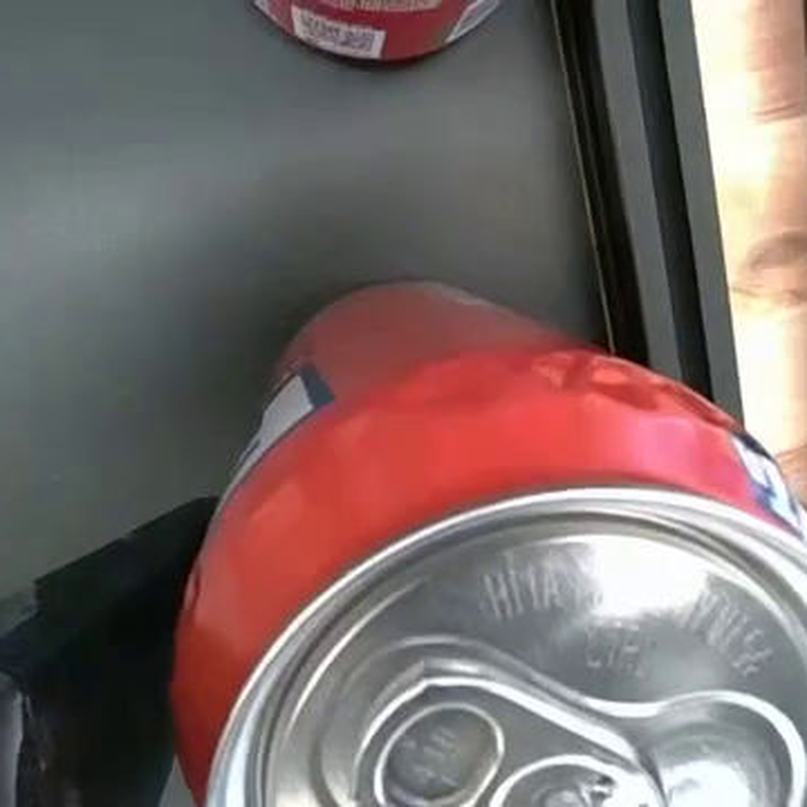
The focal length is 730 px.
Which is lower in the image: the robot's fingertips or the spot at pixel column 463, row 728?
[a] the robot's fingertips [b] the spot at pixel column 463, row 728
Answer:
[b] the spot at pixel column 463, row 728
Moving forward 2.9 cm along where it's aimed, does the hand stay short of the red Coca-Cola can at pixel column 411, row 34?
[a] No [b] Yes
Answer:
[b] Yes
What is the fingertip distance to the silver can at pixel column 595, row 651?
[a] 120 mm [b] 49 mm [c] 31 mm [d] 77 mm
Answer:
[b] 49 mm
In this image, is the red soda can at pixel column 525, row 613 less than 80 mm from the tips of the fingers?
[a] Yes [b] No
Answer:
[a] Yes
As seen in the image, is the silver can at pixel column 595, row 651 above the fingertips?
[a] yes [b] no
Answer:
[b] no
